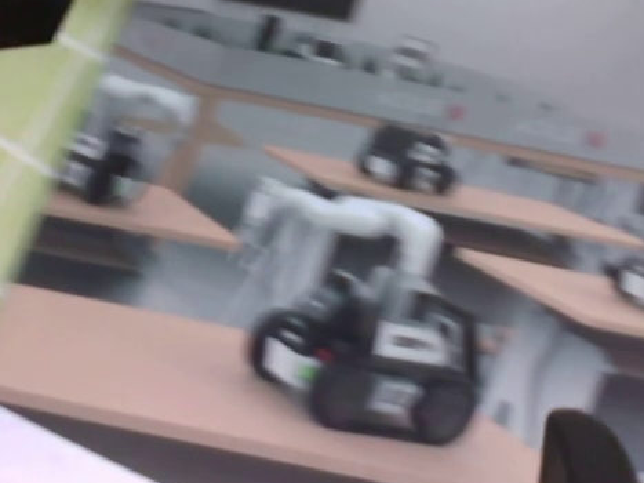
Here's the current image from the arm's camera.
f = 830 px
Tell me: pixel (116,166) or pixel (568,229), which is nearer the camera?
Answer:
I'd say pixel (568,229).
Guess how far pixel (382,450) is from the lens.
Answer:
21.4 centimeters or so.
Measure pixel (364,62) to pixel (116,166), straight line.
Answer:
roughly 8.5 centimeters
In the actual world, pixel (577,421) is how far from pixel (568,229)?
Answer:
About 11.0 centimeters.
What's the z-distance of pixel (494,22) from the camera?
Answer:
That's 23.1 centimeters.
